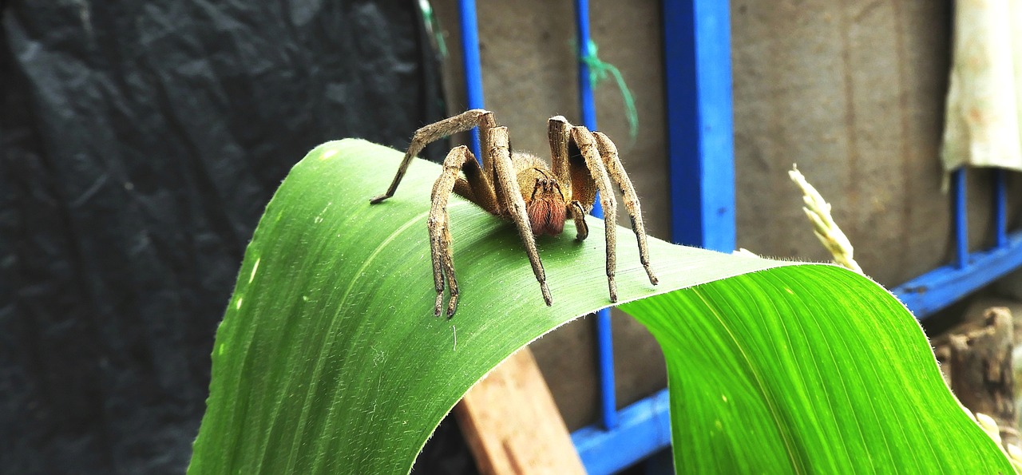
Q1. How far off is the green twine knot at (613, 70) from whoever took this picture?
A1. 692 millimeters

Q2. Give the depth of the weathered wood at (988, 371) relative to the camera.
A2. 641 millimeters

